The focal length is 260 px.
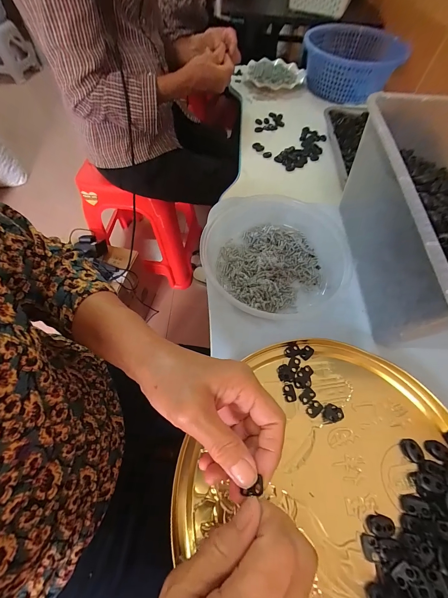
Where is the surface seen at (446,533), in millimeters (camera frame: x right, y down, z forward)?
(190, 200, 218)

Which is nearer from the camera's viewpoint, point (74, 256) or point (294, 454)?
point (294, 454)

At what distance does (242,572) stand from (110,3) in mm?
842

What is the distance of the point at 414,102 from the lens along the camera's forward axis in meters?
0.311

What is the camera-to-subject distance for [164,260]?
1.038m

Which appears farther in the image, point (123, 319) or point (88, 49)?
point (88, 49)

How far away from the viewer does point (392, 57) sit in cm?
62.8

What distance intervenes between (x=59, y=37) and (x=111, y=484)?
738 mm

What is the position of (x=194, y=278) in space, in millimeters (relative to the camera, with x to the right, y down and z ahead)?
(-130, -90, 1141)

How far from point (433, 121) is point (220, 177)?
1.355ft

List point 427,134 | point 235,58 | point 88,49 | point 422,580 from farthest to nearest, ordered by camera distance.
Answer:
point 235,58
point 88,49
point 427,134
point 422,580

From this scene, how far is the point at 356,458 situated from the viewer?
0.845ft

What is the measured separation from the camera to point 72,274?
0.281m

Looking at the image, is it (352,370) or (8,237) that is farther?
(352,370)

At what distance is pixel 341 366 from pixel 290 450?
11.2 centimetres

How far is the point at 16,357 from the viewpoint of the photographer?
19.3 cm

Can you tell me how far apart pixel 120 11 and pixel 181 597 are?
871 mm

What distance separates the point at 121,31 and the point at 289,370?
0.790 meters

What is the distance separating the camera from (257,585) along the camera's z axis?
0.422ft

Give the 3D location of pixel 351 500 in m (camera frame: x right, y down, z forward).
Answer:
(0.121, 0.191, 0.242)

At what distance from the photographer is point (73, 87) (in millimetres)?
509

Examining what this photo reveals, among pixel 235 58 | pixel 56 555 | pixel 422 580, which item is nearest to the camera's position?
pixel 422 580

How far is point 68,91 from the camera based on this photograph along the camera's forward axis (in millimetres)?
523
